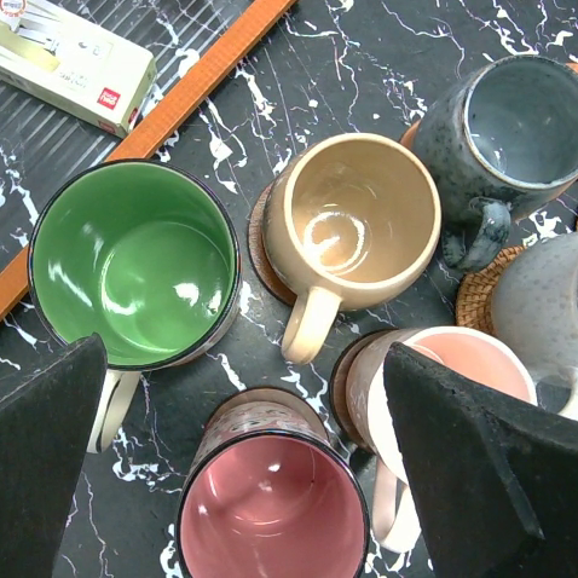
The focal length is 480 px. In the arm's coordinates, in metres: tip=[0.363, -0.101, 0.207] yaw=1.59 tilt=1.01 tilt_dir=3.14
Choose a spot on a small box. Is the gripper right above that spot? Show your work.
Small box: pixel (36, 46)
Where the gripper would land: (236, 353)
Offset right in the picture ≈ -0.137 m
Offset up in the picture ≈ 0.203 m
Picture right, in the arm's axes = (cos(yaw), sin(yaw)) = (cos(1.59), sin(1.59)) = (-0.019, 1.000)
Picture up, in the arm's axes = (-sin(yaw), cos(yaw)) = (-1.000, -0.019)
Move = offset right × picture right + offset up × picture up = -0.137 × (-0.019, 1.000) + 0.203 × (-1.000, -0.019) = (-0.200, -0.141) m
Goal = tip + move = (0.363, -0.101) + (-0.200, -0.141) = (0.163, -0.242) m
Length of the move = √((-0.200)² + (-0.141)²) = 0.245 m
Lined up (within 0.02 m)? 0.245 ≥ 0.02, so no
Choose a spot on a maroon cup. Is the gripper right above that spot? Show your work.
Maroon cup: pixel (273, 506)
Where the gripper would land: (236, 353)
Offset right in the picture ≈ 0.026 m
Offset up in the picture ≈ -0.103 m
Picture right, in the arm's axes = (cos(yaw), sin(yaw)) = (cos(1.59), sin(1.59)) = (-0.019, 1.000)
Picture up, in the arm's axes = (-sin(yaw), cos(yaw)) = (-1.000, -0.019)
Move = offset right × picture right + offset up × picture up = 0.026 × (-0.019, 1.000) + (-0.103) × (-1.000, -0.019) = (0.103, 0.028) m
Goal = tip + move = (0.363, -0.101) + (0.103, 0.028) = (0.466, -0.073) m
Length of the move = √(0.103² + 0.028²) = 0.107 m
Lined up (within 0.02 m)? 0.107 ≥ 0.02, so no
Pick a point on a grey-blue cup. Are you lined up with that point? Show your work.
Grey-blue cup: pixel (510, 137)
Where the gripper would land: (236, 353)
Offset right in the picture ≈ 0.190 m
Offset up in the picture ≈ 0.151 m
Picture right, in the arm's axes = (cos(yaw), sin(yaw)) = (cos(1.59), sin(1.59)) = (-0.019, 1.000)
Picture up, in the arm's axes = (-sin(yaw), cos(yaw)) = (-1.000, -0.019)
Move = offset right × picture right + offset up × picture up = 0.190 × (-0.019, 1.000) + 0.151 × (-1.000, -0.019) = (-0.155, 0.187) m
Goal = tip + move = (0.363, -0.101) + (-0.155, 0.187) = (0.208, 0.086) m
Length of the move = √((-0.155)² + 0.187²) = 0.243 m
Lined up (within 0.02 m)? 0.243 ≥ 0.02, so no
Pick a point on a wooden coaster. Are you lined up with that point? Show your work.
Wooden coaster: pixel (475, 294)
Where the gripper would land: (236, 353)
Offset right in the picture ≈ 0.172 m
Offset up in the picture ≈ 0.043 m
Picture right, in the arm's axes = (cos(yaw), sin(yaw)) = (cos(1.59), sin(1.59)) = (-0.019, 1.000)
Picture up, in the arm's axes = (-sin(yaw), cos(yaw)) = (-1.000, -0.019)
Move = offset right × picture right + offset up × picture up = 0.172 × (-0.019, 1.000) + 0.043 × (-1.000, -0.019) = (-0.046, 0.171) m
Goal = tip + move = (0.363, -0.101) + (-0.046, 0.171) = (0.317, 0.070) m
Length of the move = √((-0.046)² + 0.171²) = 0.177 m
Lined up (within 0.02 m)? 0.177 ≥ 0.02, so no
